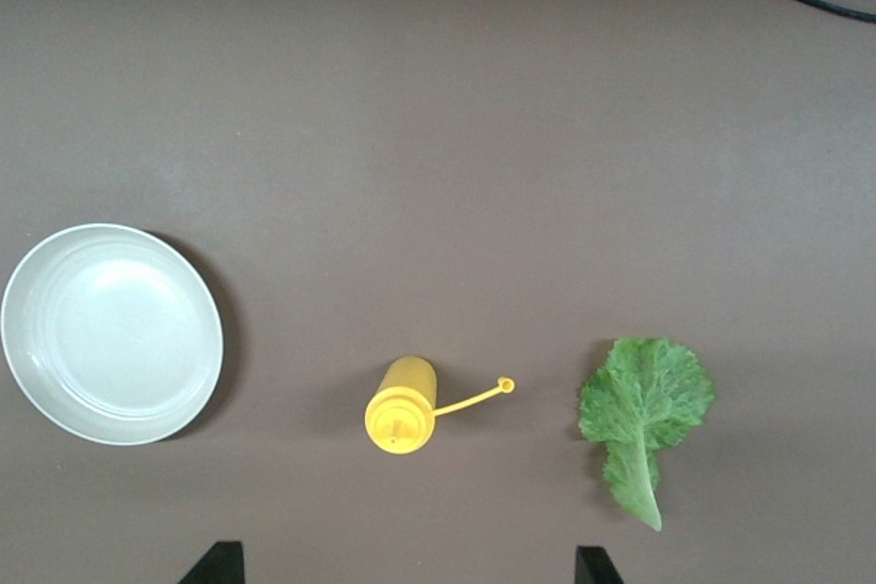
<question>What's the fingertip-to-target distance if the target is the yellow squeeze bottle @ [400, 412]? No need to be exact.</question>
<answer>21 centimeters</answer>
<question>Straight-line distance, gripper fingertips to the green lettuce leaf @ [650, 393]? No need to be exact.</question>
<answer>39 centimeters</answer>
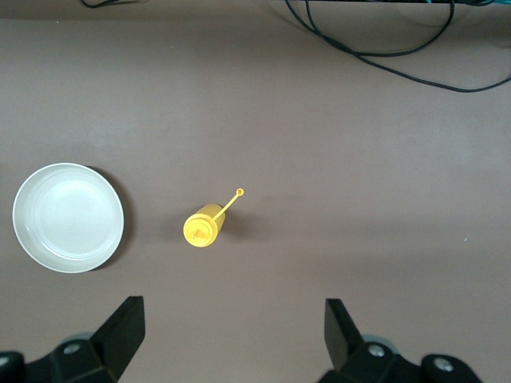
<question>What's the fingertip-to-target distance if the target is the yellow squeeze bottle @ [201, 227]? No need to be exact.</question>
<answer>27 centimeters</answer>
